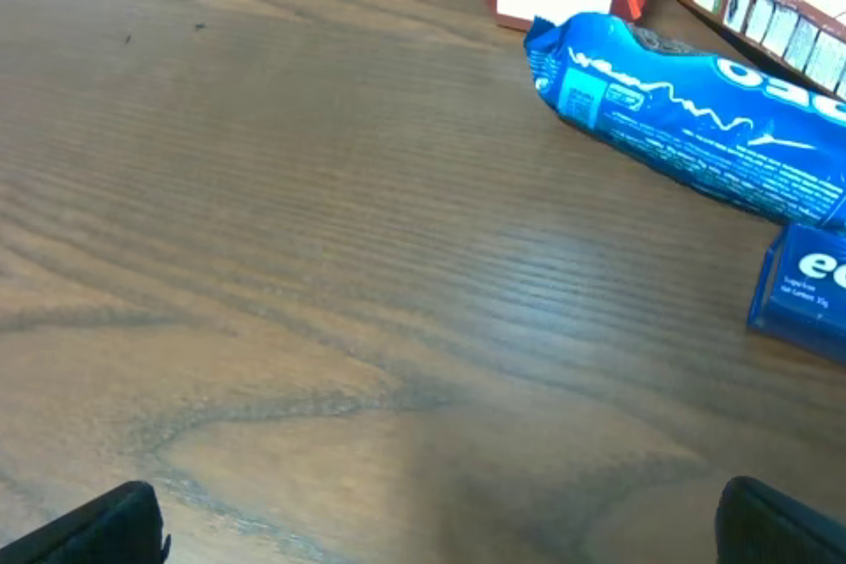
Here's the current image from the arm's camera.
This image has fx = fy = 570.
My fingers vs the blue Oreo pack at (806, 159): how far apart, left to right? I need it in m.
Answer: right by 0.128 m
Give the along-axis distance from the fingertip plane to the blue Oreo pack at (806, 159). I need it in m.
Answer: ~0.128 m
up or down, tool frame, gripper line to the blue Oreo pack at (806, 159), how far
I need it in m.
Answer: up by 0.039 m
